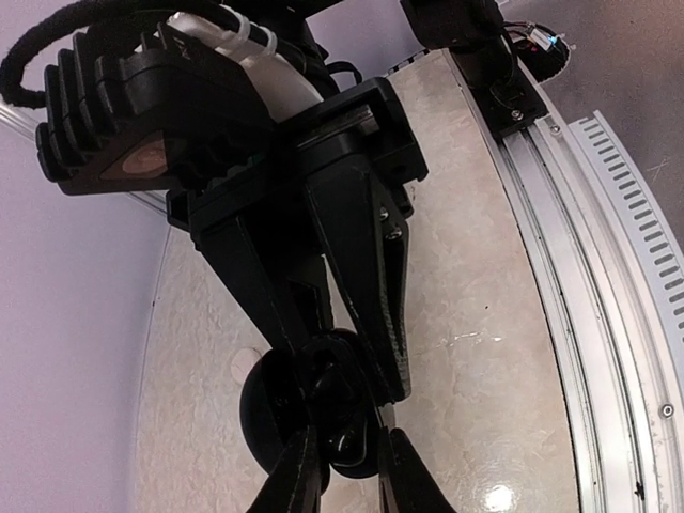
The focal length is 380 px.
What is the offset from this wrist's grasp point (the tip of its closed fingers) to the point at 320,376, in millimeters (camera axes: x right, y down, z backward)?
(-8, -16, -12)

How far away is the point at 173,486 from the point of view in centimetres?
47.1

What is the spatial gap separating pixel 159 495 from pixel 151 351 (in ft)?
0.941

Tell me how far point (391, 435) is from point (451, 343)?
0.817ft

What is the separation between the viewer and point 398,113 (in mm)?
122

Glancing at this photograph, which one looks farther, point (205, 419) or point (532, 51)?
point (205, 419)

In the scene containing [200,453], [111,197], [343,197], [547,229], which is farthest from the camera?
[111,197]

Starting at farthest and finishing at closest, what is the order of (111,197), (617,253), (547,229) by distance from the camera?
(111,197) → (547,229) → (617,253)

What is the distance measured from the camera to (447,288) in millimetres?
343

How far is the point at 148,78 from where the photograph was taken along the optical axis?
0.051 meters

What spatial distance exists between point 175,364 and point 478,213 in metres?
0.533

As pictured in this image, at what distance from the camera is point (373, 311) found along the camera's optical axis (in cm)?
11.3

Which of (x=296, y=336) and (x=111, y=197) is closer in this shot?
(x=296, y=336)

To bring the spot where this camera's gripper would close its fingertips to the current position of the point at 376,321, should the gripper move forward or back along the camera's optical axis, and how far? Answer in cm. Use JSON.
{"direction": "forward", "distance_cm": 1.9}

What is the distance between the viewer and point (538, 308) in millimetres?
280

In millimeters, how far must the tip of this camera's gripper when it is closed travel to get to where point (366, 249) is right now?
56

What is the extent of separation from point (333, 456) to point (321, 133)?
0.330 ft

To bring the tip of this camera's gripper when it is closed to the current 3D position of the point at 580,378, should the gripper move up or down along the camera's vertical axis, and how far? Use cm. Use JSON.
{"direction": "down", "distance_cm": 4.0}

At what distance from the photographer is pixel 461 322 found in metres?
0.319

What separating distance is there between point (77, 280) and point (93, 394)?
0.234 metres

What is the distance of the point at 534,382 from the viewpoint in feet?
0.843

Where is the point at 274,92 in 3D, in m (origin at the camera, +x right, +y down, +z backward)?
(-0.022, -0.052, -0.109)

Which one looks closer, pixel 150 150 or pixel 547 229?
pixel 150 150

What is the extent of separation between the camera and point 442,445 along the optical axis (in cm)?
28.1

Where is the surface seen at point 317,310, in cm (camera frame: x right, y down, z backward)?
(-1.0, 2.1, -15.2)

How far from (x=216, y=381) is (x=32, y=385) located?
381mm

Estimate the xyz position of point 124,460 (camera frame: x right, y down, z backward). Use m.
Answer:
(-0.429, 0.398, -0.580)
